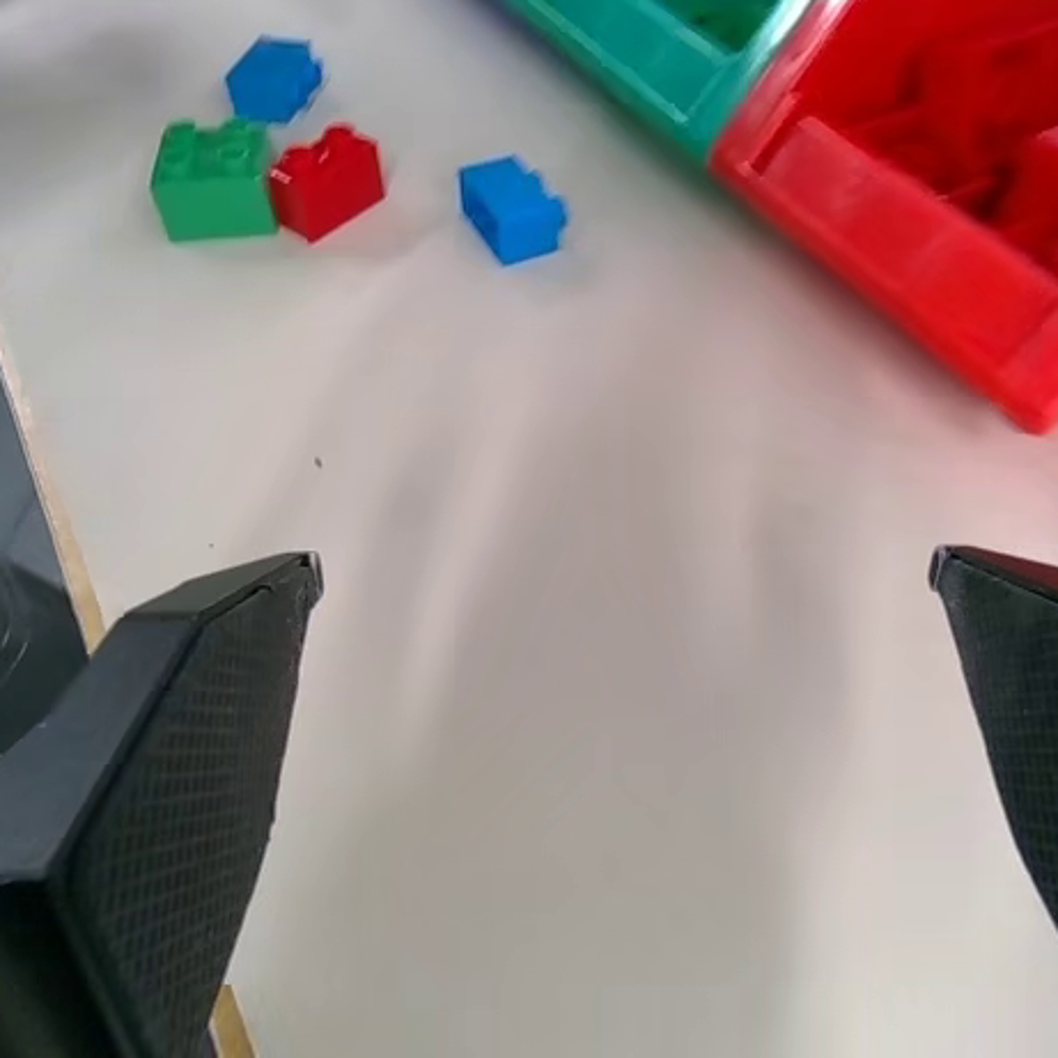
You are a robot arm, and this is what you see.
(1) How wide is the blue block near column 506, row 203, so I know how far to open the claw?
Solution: About 2.3 cm.
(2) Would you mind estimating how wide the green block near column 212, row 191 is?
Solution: About 3.1 cm.
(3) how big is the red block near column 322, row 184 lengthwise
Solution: About 3.4 cm.
